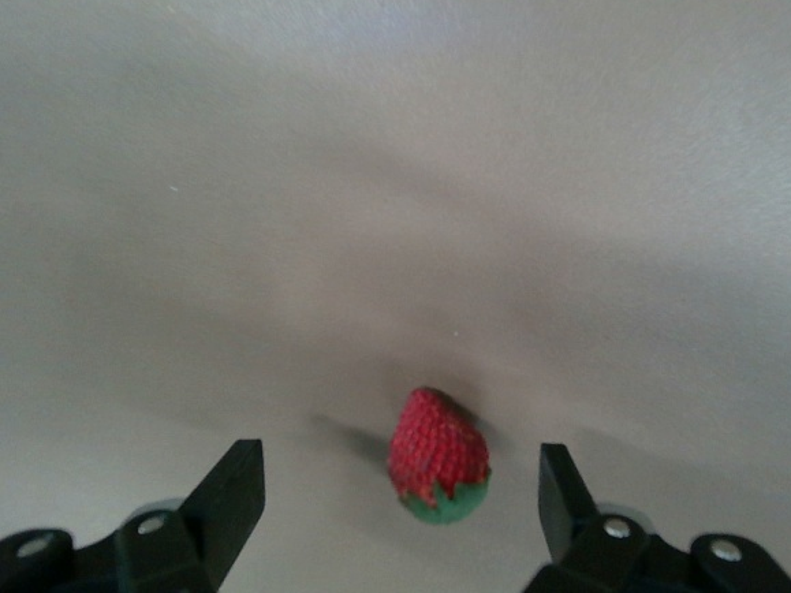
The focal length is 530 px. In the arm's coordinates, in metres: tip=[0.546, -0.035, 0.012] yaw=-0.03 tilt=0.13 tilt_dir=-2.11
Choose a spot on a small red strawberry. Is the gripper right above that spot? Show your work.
Small red strawberry: pixel (439, 452)
Going straight down, the gripper lands at: (405, 459)
Offset right in the image ≈ 0.011 m
Offset up in the image ≈ 0.008 m
Image right, in the arm's axes = (cos(yaw), sin(yaw)) = (cos(-0.03), sin(-0.03)) = (1.000, -0.030)
Image up, in the arm's axes = (-sin(yaw), cos(yaw)) = (0.030, 1.000)
Move = offset right × image right + offset up × image up = 0.011 × (1.000, -0.030) + 0.008 × (0.030, 1.000) = (0.011, 0.008) m
New position = tip + move = (0.546, -0.035) + (0.011, 0.008) = (0.557, -0.027) m
Length of the move = √(0.011² + 0.008²) = 0.014 m
Lined up (within 0.02 m)? 0.014 < 0.02, so yes
